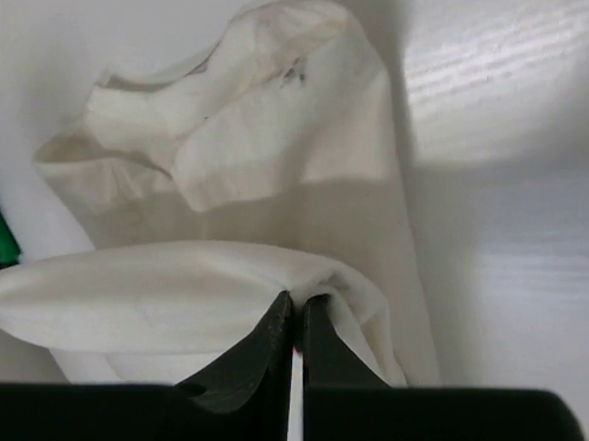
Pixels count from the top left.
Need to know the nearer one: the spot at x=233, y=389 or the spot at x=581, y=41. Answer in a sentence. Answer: Of the spot at x=233, y=389 and the spot at x=581, y=41, the shallower in depth is the spot at x=233, y=389.
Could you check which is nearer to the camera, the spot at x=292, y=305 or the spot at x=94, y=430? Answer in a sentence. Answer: Of the spot at x=292, y=305 and the spot at x=94, y=430, the camera is closer to the spot at x=94, y=430.
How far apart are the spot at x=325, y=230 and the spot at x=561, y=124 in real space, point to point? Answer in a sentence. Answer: In the real scene, the spot at x=325, y=230 and the spot at x=561, y=124 are separated by 96 millimeters, point to point.
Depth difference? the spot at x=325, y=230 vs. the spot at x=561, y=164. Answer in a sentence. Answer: The front-to-back separation from the spot at x=561, y=164 back to the spot at x=325, y=230 is 61 millimeters.
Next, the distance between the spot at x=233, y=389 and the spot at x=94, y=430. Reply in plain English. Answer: Straight-line distance, the spot at x=233, y=389 to the spot at x=94, y=430: 45 millimeters.
